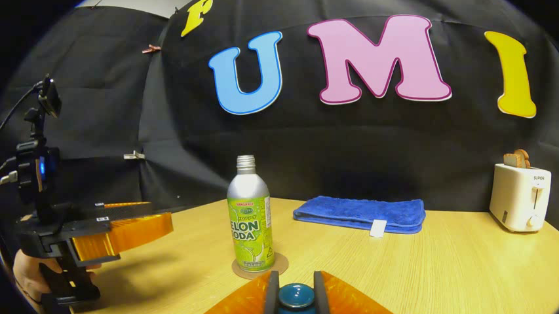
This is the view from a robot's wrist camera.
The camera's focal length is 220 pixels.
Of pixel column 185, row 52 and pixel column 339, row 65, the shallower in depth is pixel column 339, row 65.
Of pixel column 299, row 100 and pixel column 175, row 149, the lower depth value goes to pixel column 299, row 100.
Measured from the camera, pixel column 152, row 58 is 42.4 in away.
